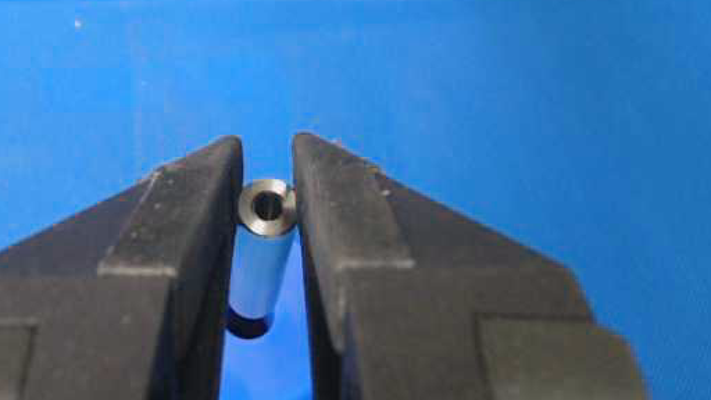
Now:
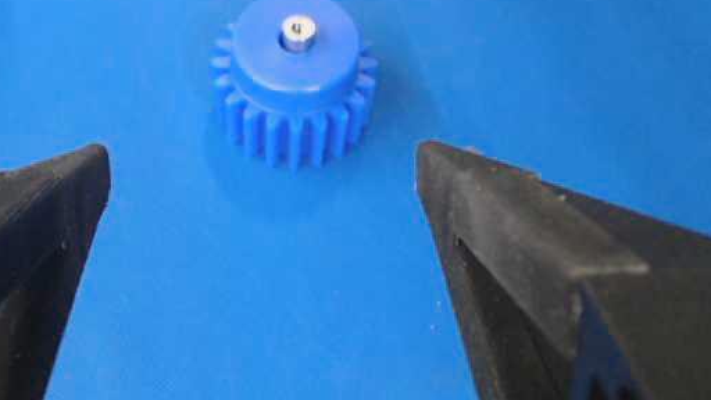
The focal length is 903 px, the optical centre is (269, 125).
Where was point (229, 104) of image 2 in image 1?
out of view
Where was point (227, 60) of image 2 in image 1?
hidden
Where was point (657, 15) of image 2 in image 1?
out of view
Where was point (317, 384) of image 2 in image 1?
out of view
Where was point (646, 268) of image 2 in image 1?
on the gripper
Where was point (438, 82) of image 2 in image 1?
hidden
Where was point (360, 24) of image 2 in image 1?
hidden
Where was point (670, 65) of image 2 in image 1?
out of view
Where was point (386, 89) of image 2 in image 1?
hidden
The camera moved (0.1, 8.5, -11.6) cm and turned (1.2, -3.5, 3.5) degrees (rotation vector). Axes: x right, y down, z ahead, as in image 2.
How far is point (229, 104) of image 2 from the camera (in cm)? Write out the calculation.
Same point in image 1: out of view, so can't triangulate
Depth by eye ~ 33.6 cm
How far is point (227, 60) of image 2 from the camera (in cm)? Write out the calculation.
Same point in image 1: hidden, so can't triangulate
Depth by eye ~ 34.3 cm
